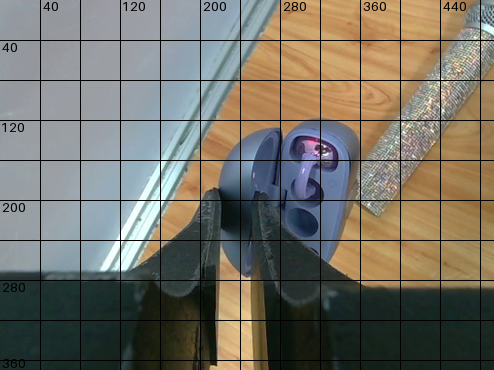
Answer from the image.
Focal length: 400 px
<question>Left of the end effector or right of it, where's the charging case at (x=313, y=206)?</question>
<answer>Easy: right.</answer>
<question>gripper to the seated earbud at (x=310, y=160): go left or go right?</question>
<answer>Hmm, right.</answer>
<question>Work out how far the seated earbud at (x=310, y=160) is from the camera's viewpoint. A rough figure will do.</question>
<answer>Depth: 5 inches.</answer>
